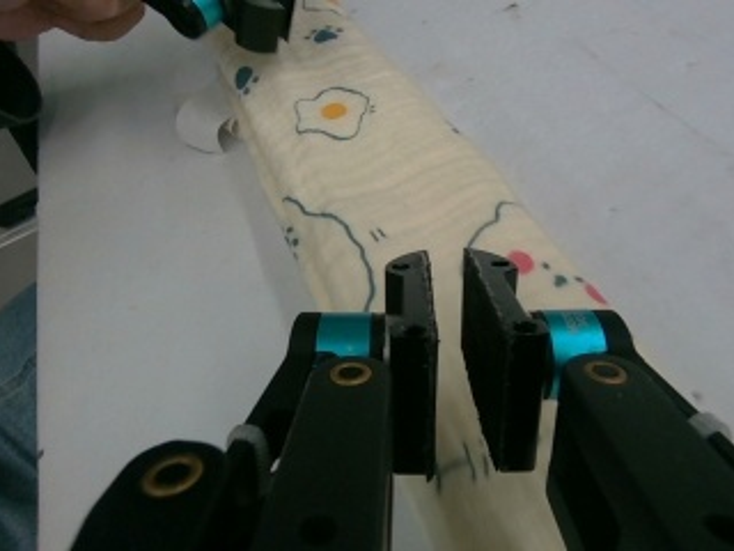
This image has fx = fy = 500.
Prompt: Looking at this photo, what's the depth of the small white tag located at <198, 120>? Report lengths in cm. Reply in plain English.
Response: 24.9cm.

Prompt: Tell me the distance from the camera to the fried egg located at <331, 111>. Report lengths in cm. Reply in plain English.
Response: It's 20.4cm away.

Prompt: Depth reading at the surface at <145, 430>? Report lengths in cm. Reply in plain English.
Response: Roughly 17.7cm from the viewpoint.

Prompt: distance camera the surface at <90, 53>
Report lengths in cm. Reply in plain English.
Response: Depth: 34.6cm.

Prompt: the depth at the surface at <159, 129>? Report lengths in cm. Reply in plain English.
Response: About 27.2cm.

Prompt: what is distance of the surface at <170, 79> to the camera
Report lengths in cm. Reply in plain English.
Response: The surface at <170, 79> sits about 29.5cm away.

